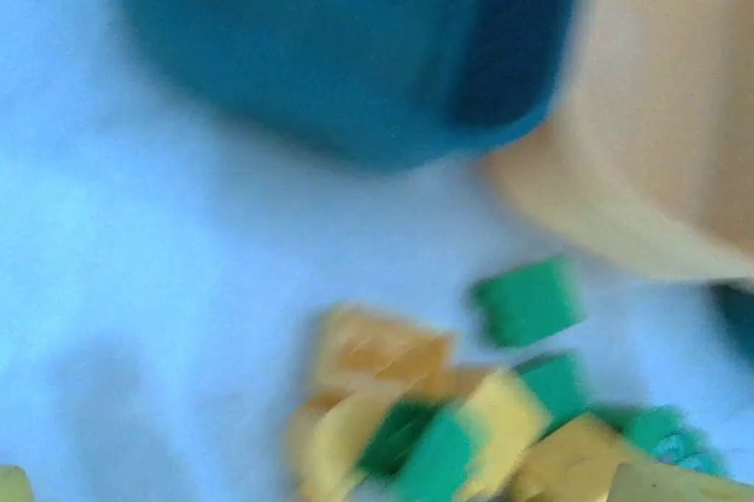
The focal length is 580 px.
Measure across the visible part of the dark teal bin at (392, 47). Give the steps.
Actual size ≈ 14.6 cm
Edges: (143, 48), (563, 48)
Size in pixels = 563 - 143 = 420 px
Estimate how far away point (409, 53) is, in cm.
25.4
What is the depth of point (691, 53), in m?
0.322
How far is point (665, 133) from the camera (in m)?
0.305
